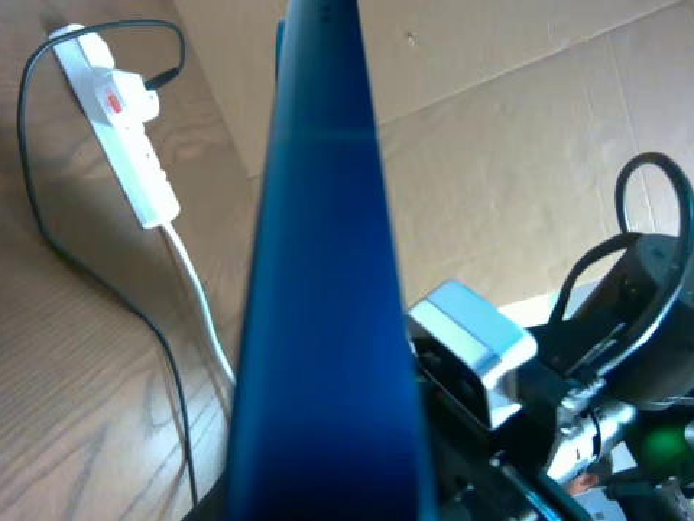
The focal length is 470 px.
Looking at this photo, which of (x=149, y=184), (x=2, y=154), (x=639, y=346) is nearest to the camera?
(x=639, y=346)

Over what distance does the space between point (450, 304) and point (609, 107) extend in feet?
2.59

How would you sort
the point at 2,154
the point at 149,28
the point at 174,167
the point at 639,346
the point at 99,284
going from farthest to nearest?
the point at 149,28 > the point at 174,167 > the point at 99,284 > the point at 2,154 > the point at 639,346

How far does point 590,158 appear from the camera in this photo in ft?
2.69

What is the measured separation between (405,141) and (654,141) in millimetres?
405

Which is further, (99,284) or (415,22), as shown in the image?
(415,22)

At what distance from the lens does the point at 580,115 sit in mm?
798

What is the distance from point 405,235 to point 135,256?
0.55m

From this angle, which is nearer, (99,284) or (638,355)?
(638,355)

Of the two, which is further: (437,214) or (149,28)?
(437,214)

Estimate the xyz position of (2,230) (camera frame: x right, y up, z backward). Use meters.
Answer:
(-0.242, 0.021, -0.312)

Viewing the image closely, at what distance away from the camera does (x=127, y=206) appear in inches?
18.61

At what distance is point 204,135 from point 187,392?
1.452 feet

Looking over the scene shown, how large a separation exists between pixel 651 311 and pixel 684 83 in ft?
2.55

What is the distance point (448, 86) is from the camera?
80.3 cm

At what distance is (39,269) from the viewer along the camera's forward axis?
0.33m

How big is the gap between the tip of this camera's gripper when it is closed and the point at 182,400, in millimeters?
403

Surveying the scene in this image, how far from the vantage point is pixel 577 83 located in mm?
782

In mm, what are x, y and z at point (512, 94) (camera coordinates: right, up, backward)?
(274, 276, -798)

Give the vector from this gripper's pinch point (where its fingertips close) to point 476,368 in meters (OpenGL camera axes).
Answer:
(0.045, 0.001, -0.048)

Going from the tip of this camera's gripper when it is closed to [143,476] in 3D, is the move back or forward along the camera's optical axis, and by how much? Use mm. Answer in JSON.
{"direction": "back", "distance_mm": 26}

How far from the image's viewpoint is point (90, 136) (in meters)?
0.45

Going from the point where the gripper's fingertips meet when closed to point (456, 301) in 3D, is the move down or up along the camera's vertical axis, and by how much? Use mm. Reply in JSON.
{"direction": "up", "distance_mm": 20}

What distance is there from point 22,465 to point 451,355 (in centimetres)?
27.6

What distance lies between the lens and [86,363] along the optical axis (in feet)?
1.14

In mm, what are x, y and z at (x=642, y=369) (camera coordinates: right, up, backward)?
(123, -46, -202)

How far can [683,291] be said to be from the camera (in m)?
0.19
